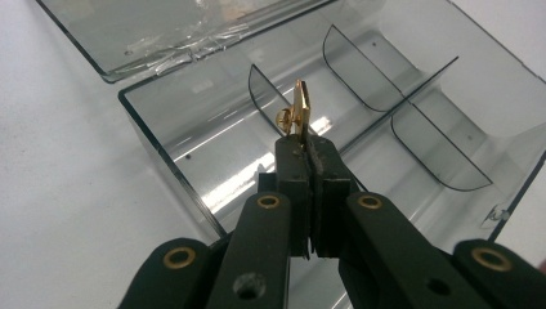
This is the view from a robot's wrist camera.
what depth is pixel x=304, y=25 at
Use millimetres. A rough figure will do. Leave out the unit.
143
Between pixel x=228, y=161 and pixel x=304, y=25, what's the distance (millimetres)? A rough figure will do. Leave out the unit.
80
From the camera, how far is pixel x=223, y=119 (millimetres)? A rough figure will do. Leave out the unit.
147
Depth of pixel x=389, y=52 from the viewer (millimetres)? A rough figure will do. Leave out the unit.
200
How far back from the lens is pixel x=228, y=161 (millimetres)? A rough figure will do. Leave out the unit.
139
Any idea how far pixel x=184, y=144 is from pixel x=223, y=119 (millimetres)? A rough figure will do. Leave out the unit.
24
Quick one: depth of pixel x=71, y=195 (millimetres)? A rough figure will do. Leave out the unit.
120
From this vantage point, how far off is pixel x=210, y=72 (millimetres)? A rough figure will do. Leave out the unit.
120
